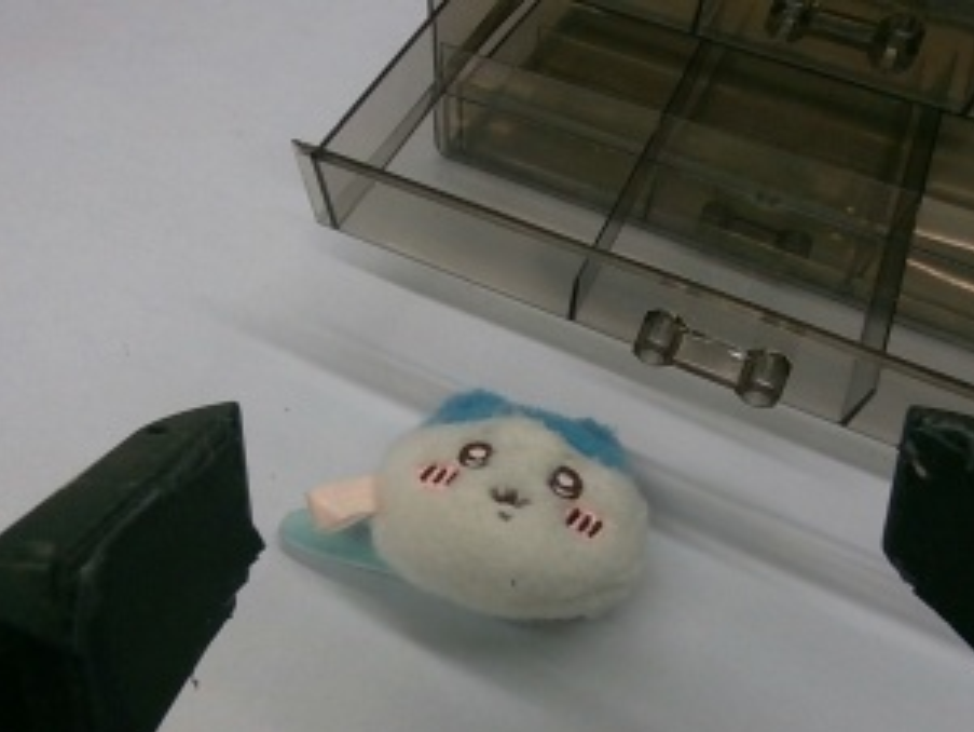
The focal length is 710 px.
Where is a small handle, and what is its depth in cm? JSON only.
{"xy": [713, 354], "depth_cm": 16.2}
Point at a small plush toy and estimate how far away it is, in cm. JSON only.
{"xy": [506, 513], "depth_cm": 15.1}
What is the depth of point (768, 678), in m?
0.168
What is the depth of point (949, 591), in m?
0.080
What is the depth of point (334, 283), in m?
0.231
